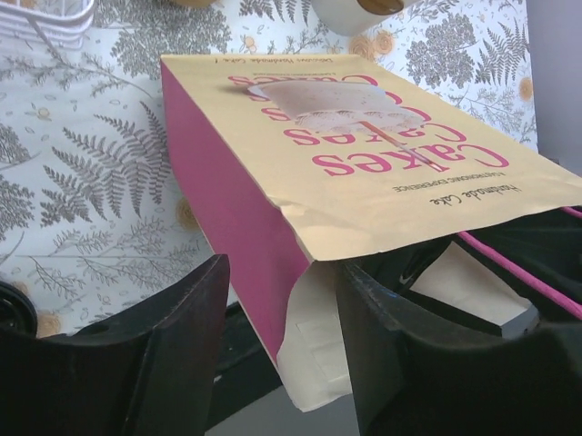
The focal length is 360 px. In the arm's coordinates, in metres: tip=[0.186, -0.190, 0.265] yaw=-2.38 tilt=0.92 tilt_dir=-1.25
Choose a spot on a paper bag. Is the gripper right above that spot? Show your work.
Paper bag: pixel (330, 161)
Spot straight below the gripper: (280, 264)
Gap right in the picture ≈ 0.035 m
Gap up in the picture ≈ 0.045 m
Picture right, in the arm's axes = (cos(yaw), sin(yaw)) = (cos(-2.38), sin(-2.38)) = (-0.724, -0.690)
Picture up, in the arm's axes = (-sin(yaw), cos(yaw)) = (0.690, -0.724)
Move = gap right · picture right + gap up · picture up = 0.035 · (-0.724, -0.690) + 0.045 · (0.690, -0.724) = (0.006, -0.057) m
New position = tip + move = (0.186, -0.190) + (0.006, -0.057) = (0.192, -0.247) m
Length of the move = √(0.006² + (-0.057)²) = 0.057 m
Lined up (within 0.02 m)? 0.057 ≥ 0.02, so no
